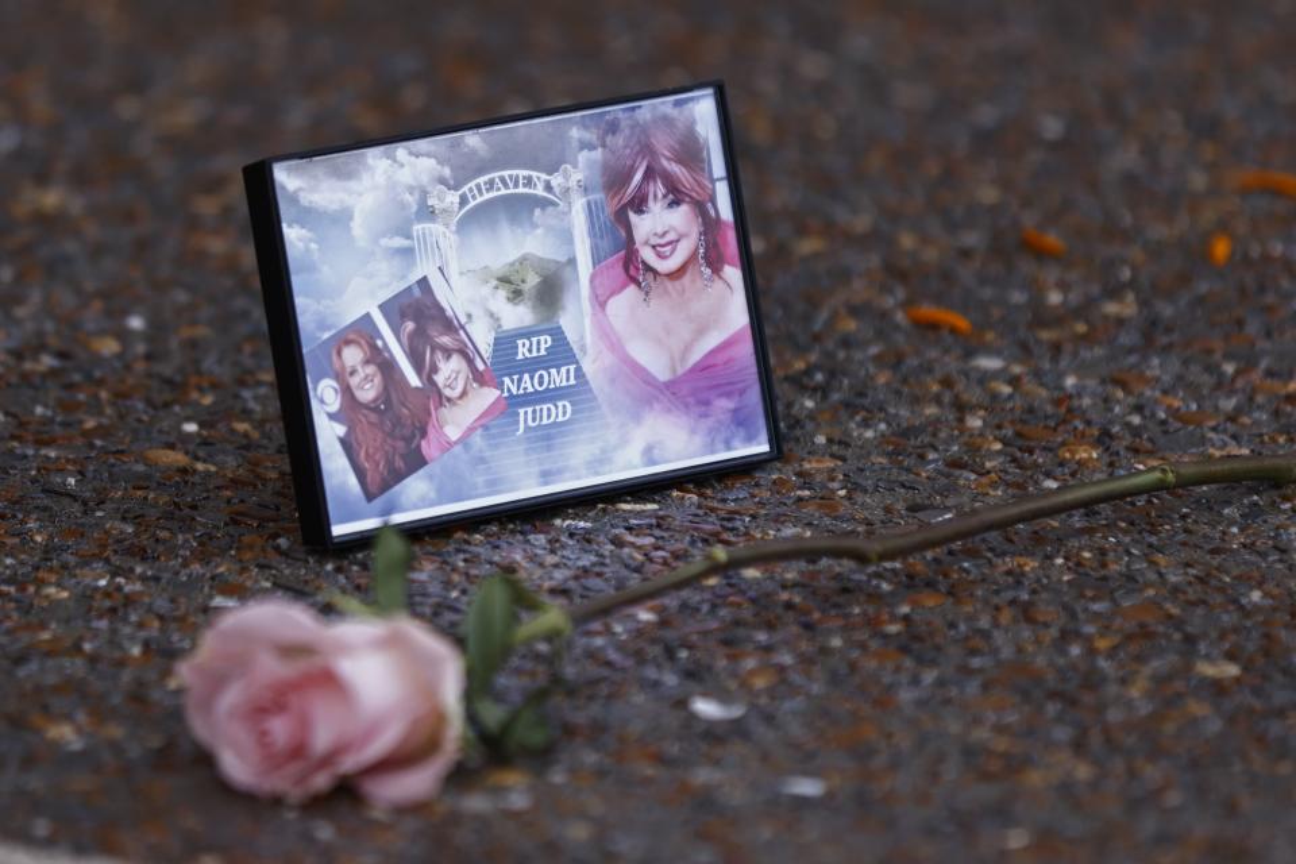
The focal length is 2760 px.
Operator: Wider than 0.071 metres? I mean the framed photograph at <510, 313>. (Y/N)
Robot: Y
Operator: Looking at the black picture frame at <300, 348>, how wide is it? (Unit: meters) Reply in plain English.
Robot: Best guess: 0.168 metres.
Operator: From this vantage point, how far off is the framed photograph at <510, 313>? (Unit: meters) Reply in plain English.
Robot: The camera is 0.978 metres from the framed photograph at <510, 313>.
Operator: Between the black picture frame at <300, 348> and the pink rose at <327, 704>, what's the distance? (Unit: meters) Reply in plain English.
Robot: 0.181 metres
